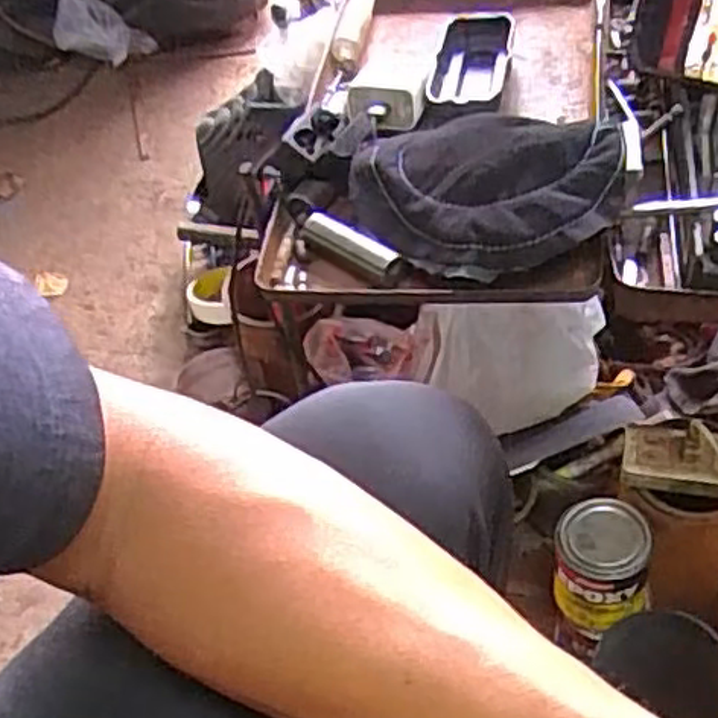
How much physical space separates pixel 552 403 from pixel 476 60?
0.29 metres

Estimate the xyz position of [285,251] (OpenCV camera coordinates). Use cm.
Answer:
(-4.2, -6.5, 59.0)

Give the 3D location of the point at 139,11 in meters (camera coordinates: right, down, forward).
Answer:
(-0.318, -0.519, 1.488)

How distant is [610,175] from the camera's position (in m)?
0.51

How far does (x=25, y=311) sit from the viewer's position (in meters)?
0.30

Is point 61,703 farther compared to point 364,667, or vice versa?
point 61,703

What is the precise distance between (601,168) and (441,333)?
28.1cm

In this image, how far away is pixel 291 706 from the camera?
31.1 centimetres

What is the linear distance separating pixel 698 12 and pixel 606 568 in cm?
37.3

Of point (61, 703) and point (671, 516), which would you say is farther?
point (671, 516)

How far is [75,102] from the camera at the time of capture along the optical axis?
130.7cm

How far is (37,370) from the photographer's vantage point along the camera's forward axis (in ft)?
0.94

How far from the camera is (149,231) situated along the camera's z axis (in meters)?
1.16

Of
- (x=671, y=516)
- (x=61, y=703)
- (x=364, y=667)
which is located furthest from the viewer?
(x=671, y=516)

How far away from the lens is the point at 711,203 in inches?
19.54

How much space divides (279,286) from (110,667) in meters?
0.26

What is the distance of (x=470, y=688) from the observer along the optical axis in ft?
0.96

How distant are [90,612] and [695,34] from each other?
0.48m

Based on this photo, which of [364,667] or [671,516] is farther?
[671,516]

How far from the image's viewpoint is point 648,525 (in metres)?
0.64

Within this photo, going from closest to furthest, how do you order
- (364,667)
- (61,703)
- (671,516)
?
(364,667) < (61,703) < (671,516)

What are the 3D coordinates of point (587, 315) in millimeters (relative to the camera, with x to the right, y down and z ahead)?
(201, -37, 777)

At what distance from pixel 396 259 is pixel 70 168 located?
856 millimetres
